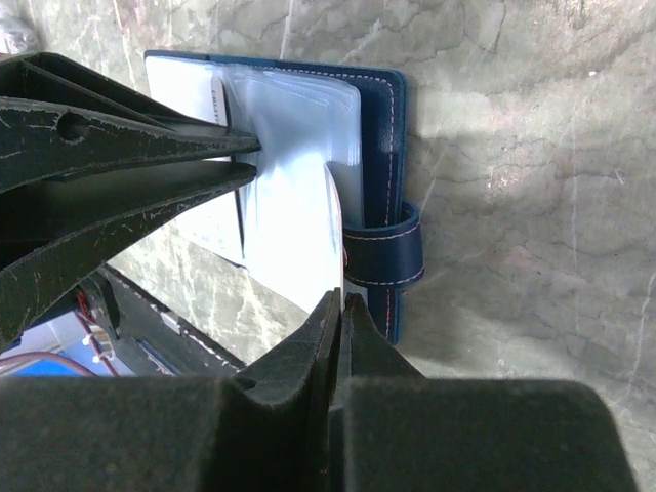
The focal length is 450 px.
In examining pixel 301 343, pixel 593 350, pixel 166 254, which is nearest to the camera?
pixel 301 343

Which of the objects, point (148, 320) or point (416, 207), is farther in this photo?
point (148, 320)

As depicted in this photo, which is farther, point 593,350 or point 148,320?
point 148,320

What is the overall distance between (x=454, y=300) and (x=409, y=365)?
0.073m

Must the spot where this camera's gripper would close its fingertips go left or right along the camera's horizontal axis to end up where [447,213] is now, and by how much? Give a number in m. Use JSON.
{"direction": "right", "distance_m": 0.032}

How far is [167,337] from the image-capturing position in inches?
15.03

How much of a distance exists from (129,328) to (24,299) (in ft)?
1.150

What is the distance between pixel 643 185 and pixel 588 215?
14mm

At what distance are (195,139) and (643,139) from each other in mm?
133

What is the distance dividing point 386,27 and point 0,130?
102 mm

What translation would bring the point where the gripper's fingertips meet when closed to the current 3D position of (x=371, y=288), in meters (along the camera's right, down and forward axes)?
(0.009, -0.004, 0.000)

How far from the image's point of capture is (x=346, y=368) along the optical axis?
8.2 centimetres

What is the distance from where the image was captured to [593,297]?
0.377 feet

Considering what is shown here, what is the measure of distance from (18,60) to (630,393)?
204 mm

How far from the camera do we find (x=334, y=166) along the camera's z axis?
15.3 centimetres

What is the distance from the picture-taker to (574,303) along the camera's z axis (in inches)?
4.71

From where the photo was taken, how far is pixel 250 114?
18.0 centimetres

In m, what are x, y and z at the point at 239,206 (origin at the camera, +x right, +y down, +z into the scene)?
(-0.041, -0.018, 0.211)

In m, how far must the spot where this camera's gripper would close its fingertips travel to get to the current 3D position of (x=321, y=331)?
0.046

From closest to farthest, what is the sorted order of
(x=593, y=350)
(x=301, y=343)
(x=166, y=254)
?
(x=301, y=343)
(x=593, y=350)
(x=166, y=254)

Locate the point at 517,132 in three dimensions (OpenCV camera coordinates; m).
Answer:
(0.050, -0.030, 0.114)

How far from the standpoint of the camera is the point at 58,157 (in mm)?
120

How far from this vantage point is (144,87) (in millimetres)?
252

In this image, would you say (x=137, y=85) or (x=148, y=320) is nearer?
(x=137, y=85)

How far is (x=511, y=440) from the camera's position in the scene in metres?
0.029

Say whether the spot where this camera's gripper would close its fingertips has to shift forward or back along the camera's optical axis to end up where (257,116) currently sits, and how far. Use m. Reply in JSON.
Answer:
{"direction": "forward", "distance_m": 0.028}

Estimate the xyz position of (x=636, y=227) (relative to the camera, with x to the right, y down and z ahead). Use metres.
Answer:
(0.075, -0.005, 0.102)
